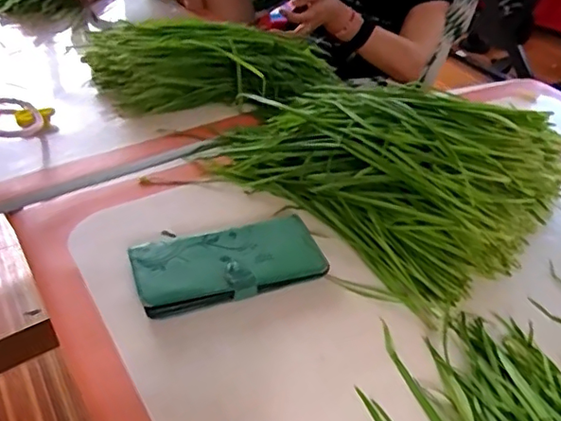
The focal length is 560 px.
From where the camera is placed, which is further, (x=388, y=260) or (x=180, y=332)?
(x=388, y=260)

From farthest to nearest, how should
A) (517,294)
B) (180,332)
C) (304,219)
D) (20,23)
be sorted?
(20,23)
(304,219)
(517,294)
(180,332)

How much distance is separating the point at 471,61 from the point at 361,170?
2.28 metres

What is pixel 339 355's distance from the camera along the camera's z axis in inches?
17.20

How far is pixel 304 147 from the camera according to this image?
56.8 centimetres

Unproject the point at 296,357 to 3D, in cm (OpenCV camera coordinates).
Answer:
(1.2, 11.3, 43.0)

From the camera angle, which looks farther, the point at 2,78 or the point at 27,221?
the point at 2,78

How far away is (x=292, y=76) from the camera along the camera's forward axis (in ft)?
2.46

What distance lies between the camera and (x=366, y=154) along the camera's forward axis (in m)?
0.53

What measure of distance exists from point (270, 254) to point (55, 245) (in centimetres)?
19.2

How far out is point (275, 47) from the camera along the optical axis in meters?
0.78

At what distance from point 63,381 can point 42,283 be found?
0.71 metres

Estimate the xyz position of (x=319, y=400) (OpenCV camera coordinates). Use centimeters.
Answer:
(2.8, 13.8, 40.3)

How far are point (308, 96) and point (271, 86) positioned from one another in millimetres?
111

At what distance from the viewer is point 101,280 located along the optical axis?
0.47 metres

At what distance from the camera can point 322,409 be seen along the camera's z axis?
39.7cm

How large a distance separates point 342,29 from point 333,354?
70.3cm

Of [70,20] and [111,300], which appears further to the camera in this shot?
[70,20]

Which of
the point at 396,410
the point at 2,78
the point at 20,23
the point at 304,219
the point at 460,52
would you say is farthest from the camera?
the point at 460,52

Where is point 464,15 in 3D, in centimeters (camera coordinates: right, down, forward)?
(38.7, -41.0, 117.0)

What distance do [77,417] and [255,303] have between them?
0.81 meters

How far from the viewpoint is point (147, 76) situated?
2.259ft

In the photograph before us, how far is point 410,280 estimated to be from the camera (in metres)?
0.49
